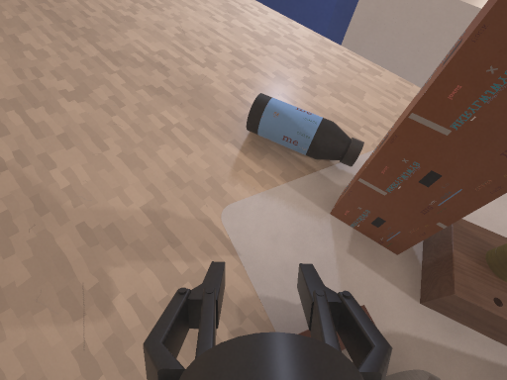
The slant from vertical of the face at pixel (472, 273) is 90 deg.
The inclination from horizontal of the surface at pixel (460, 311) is 90 deg.
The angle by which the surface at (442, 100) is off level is 90 deg.
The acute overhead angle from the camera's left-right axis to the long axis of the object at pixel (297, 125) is 25 deg.
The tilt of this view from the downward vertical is 35 deg.
